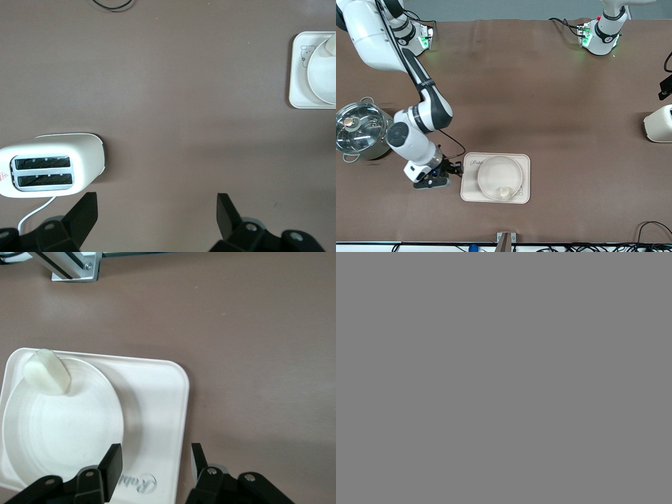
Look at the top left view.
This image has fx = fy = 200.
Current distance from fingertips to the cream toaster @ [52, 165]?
About 43.2 cm.
